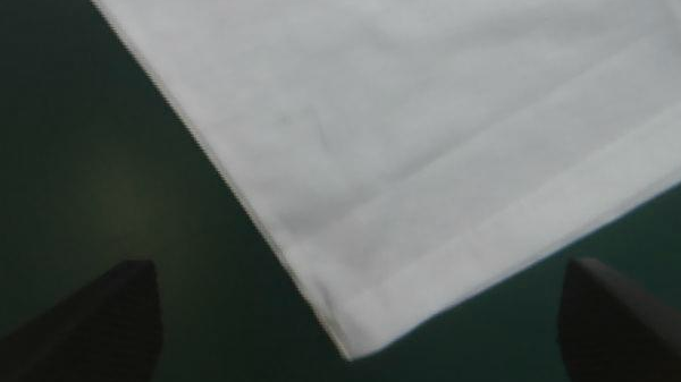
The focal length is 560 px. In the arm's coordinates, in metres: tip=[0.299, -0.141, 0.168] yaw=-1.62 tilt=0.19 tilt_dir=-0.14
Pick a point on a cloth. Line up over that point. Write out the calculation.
Cloth: at (429, 93)
Going straight down, the gripper lands at: (358, 197)
Offset right in the image ≈ 0.026 m
Offset up in the image ≈ 0.037 m
Image right, in the arm's axes = (cos(yaw), sin(yaw)) = (cos(-1.62), sin(-1.62)) = (-0.049, -0.999)
Image up, in the arm's axes = (-sin(yaw), cos(yaw)) = (0.999, -0.049)
Move = offset right × image right + offset up × image up = 0.026 × (-0.049, -0.999) + 0.037 × (0.999, -0.049) = (0.036, -0.028) m
Target = tip + move = (0.299, -0.141) + (0.036, -0.028) = (0.335, -0.169) m
Distance to move = √(0.036² + (-0.028)²) = 0.046 m
Lined up before moving (within 0.02 m)? 0.046 ≥ 0.02, so no
